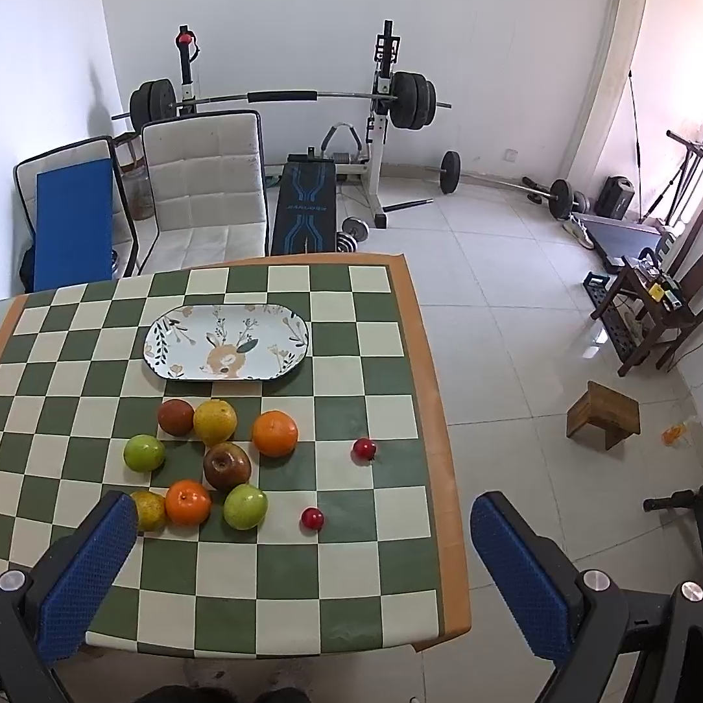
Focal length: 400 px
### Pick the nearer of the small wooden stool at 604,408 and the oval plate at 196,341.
the oval plate

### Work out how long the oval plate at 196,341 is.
284 mm

